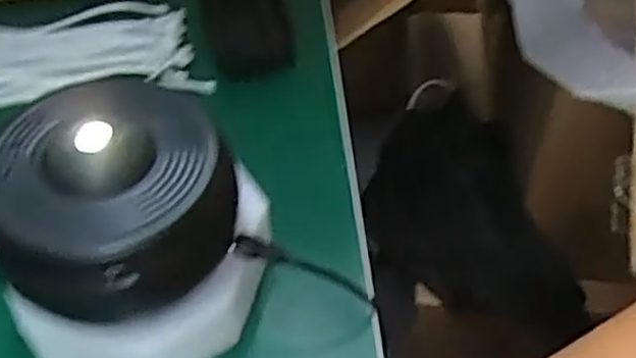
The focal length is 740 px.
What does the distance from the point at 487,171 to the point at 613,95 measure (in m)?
0.341

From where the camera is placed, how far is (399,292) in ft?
2.403

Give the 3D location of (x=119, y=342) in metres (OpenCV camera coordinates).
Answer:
(-0.085, 0.070, 0.317)

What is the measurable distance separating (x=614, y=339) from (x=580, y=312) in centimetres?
34.3

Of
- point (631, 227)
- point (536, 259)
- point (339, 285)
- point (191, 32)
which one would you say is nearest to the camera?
point (339, 285)

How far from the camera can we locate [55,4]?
0.514 metres

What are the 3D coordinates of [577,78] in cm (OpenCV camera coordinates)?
(13.6, -5.3, 39.5)

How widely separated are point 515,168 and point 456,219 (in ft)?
0.245

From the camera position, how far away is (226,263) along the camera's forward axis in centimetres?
32.5

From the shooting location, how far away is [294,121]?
1.686ft

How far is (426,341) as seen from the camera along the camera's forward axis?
0.728 meters

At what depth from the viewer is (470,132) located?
2.576 ft

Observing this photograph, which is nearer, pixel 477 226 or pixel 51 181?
pixel 51 181

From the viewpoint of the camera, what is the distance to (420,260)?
0.731m

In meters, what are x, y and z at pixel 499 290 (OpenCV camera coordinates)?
(0.172, 0.105, 0.709)

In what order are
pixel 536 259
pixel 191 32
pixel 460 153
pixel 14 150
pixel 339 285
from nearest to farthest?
pixel 14 150 → pixel 339 285 → pixel 191 32 → pixel 536 259 → pixel 460 153

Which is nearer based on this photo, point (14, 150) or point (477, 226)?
point (14, 150)

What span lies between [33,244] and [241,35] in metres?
0.256

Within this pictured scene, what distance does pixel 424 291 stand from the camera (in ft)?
2.386

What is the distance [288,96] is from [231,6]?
2.87 inches

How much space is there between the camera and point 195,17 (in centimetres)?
49.6

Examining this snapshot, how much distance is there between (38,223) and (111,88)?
0.192 metres

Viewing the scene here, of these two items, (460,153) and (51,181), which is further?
(460,153)
